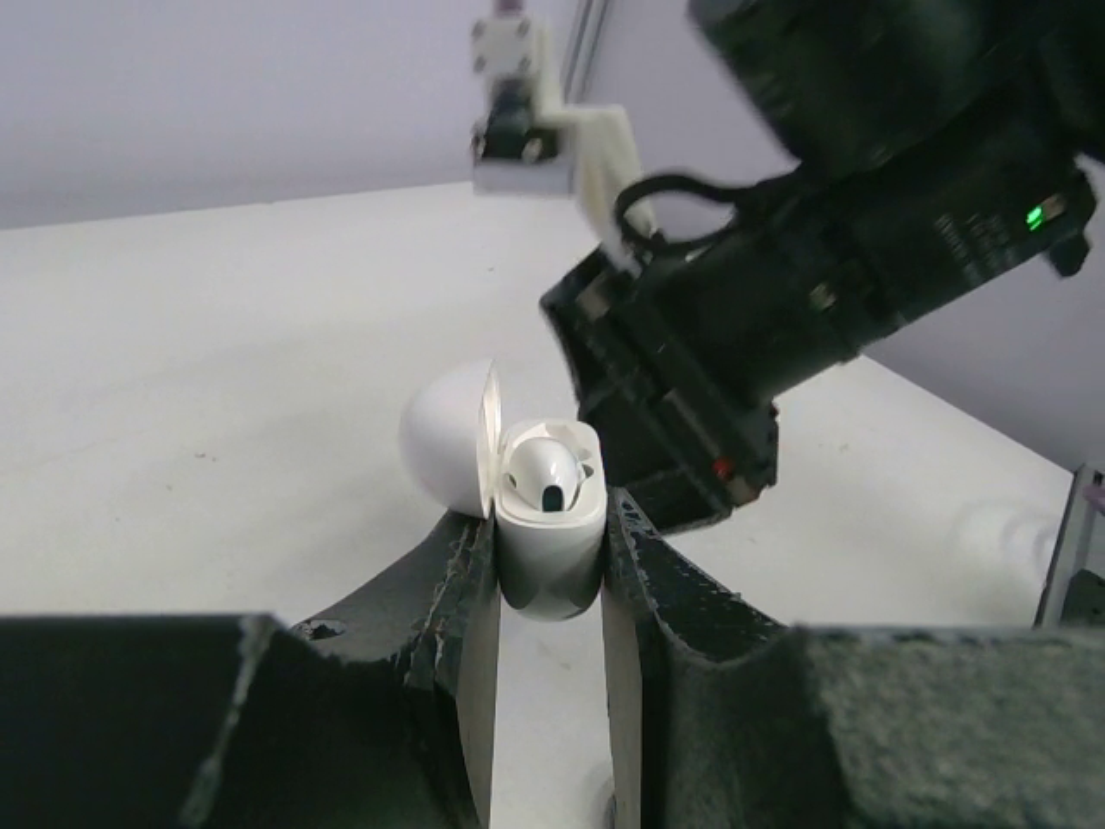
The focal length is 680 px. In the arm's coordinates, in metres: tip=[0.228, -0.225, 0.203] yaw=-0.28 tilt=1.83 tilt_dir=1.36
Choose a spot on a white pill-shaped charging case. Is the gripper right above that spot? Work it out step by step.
White pill-shaped charging case: pixel (536, 475)
Going straight down, the gripper lands at: (553, 503)
Gap right in the image ≈ -0.008 m
Gap up in the image ≈ -0.019 m, after correcting for the viewing angle (in raw pixels, the point is above the landing spot)
Image right, in the arm's axes = (cos(yaw), sin(yaw)) = (cos(-0.28), sin(-0.28)) = (0.961, -0.276)
Image up, in the arm's axes = (-sin(yaw), cos(yaw)) = (0.276, 0.961)
Move = gap right * image right + gap up * image up = -0.008 * (0.961, -0.276) + (-0.019) * (0.276, 0.961) = (-0.013, -0.016) m
New position = tip + move = (0.228, -0.225) + (-0.013, -0.016) = (0.215, -0.241) m
Length of the move = sqrt((-0.013)^2 + (-0.016)^2) = 0.021 m
Lined up (within 0.02 m)? 0.021 >= 0.02, so no
